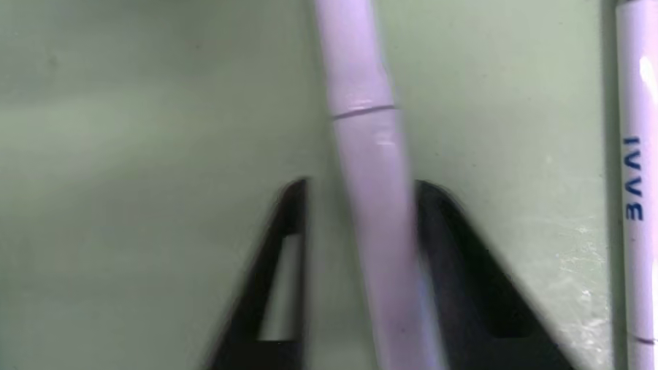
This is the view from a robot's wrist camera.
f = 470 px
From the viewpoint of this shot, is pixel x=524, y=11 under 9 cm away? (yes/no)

no

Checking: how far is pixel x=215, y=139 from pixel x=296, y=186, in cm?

They're about 2.5 cm apart.

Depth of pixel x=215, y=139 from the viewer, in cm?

Approximately 12.6 cm.

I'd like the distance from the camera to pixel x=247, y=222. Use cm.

It's about 12.8 cm away.

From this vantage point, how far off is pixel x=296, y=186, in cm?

Close to 12.2 cm.

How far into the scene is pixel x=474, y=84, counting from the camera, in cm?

I'd estimate 11.7 cm.

